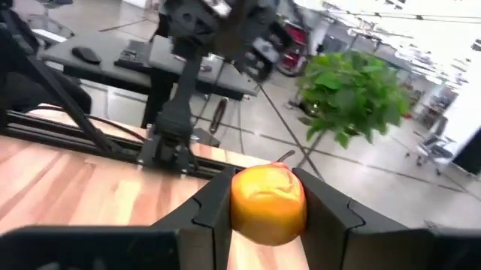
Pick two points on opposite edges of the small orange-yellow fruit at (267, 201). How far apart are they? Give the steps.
Real span ≈ 2.9 cm
Opposite edges: (265, 164), (270, 245)
Apparent span = √((270 − 265)² + (245 − 164)²) = 81 px
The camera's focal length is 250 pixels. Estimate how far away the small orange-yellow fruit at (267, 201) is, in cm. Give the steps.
Depth = focal length × real span ÷ apparent span = 250 × 2.9 ÷ 81 = 9.0 cm
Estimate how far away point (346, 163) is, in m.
3.503
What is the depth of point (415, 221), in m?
2.716
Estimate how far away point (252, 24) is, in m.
0.210
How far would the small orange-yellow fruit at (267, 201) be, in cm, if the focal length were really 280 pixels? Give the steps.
Depth = focal length × real span ÷ apparent span = 280 × 2.9 ÷ 81 = 10.0 cm
